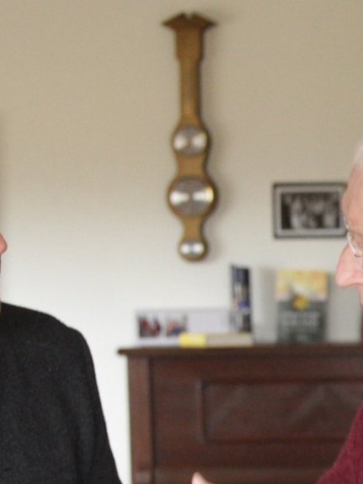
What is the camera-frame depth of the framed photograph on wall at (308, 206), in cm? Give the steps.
Edge pixels: (271, 210), (341, 210)
True size across the line of sight: about 32.4 cm
Apparent size = 341 - 271 = 70 px
Focal length: about 980 px
Distance = focal length * true size / apparent size = 980 * 32.4 / 70 = 453.6 cm
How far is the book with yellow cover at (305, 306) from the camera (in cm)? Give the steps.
Edge pixels: (302, 270), (302, 343)
True size across the line of sight: about 33.1 cm
Apparent size = 343 - 270 = 73 px
Distance = focal length * true size / apparent size = 980 * 33.1 / 73 = 444.4 cm
